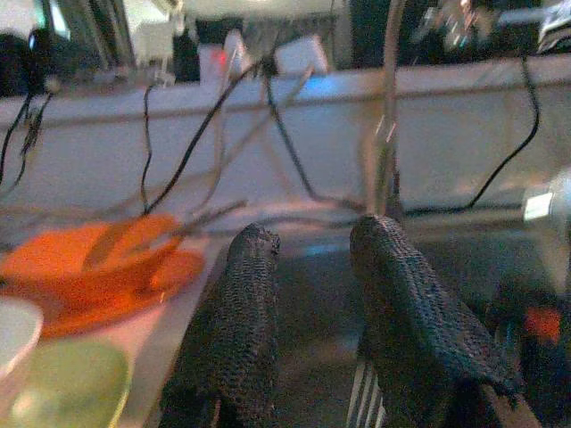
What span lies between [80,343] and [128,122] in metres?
0.346

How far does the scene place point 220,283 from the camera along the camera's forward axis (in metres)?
0.074

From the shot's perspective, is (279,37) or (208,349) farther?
(279,37)

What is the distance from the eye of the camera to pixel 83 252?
17.21 inches

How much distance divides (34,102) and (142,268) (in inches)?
13.28

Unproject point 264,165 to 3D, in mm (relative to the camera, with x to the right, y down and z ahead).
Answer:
(-37, -79, 562)

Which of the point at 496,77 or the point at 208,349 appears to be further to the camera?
the point at 496,77

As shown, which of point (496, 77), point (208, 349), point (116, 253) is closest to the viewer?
point (208, 349)

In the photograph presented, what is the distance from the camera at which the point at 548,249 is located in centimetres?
49.4

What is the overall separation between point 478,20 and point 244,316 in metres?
0.372

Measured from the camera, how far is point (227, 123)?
534mm

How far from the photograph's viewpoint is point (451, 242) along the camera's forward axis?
517 millimetres

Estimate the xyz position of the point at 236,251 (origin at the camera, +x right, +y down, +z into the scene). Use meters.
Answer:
(-0.012, 0.008, 0.085)

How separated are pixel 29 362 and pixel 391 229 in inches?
8.18

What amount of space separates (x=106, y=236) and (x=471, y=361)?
48.2 cm

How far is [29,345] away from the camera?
18.8 centimetres

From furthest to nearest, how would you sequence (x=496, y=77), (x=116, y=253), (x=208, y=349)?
(x=496, y=77), (x=116, y=253), (x=208, y=349)

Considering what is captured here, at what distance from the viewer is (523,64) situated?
52.9 cm

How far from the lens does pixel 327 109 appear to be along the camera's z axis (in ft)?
1.786

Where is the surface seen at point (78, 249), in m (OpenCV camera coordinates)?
(-0.258, 0.040, 0.436)

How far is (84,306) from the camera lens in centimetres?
35.9

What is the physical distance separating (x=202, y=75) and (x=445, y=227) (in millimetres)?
447
